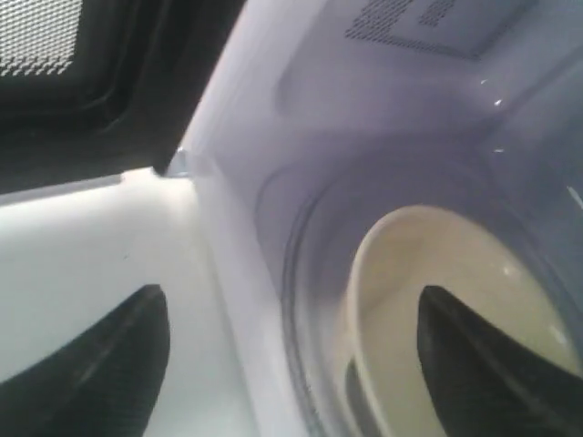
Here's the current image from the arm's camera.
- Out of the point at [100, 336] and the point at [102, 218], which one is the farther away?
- Looks like the point at [102, 218].
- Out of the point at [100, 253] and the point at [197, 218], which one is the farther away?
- Looks like the point at [197, 218].
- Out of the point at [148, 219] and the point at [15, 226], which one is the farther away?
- Looks like the point at [148, 219].
